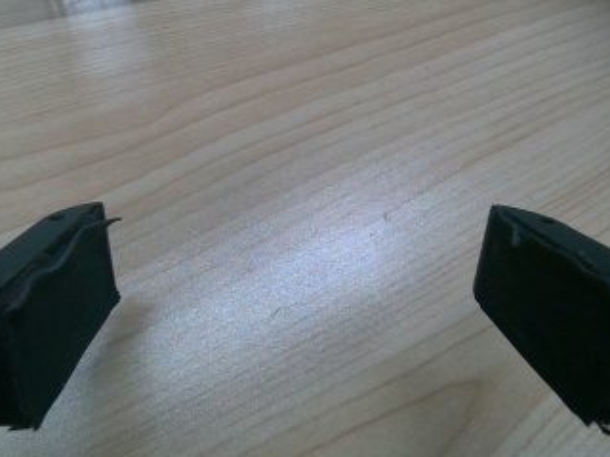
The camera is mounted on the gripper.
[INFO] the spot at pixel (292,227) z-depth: 13.1 cm.
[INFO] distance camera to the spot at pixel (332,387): 10.9 cm.
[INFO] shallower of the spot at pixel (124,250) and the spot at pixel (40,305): The spot at pixel (40,305).
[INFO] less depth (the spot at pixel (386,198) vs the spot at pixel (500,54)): The spot at pixel (386,198).
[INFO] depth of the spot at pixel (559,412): 11.7 cm.
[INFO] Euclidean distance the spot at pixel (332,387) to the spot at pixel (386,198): 6.5 cm.
